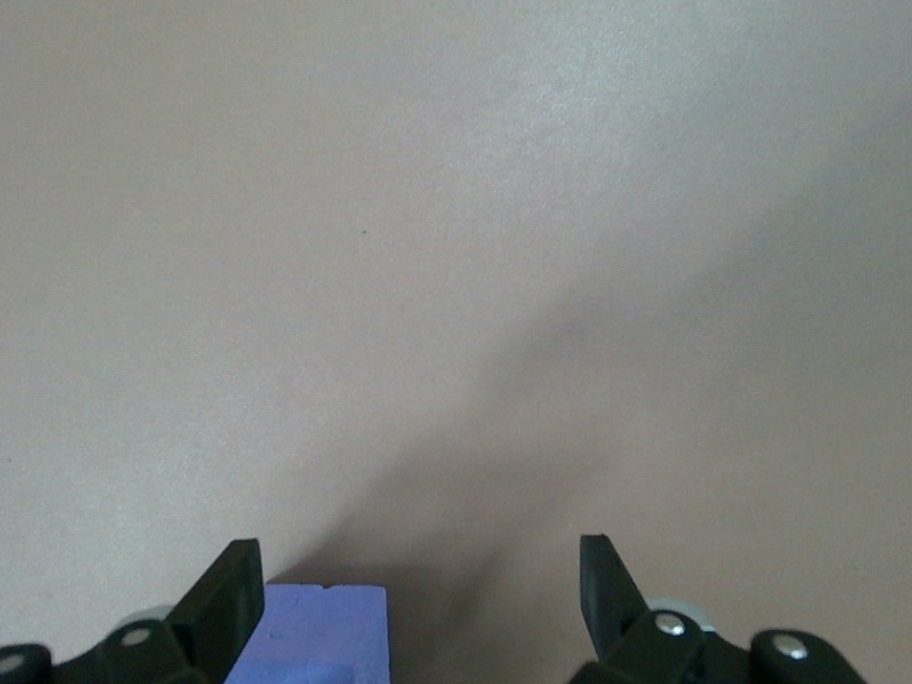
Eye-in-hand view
The purple block seen at (321, 634) sits on which side of the fingers, left or right? -> left
Distance from the jaw tips to the purple block seen at (321, 634) along the approach axis? I need it in mm. -> 53
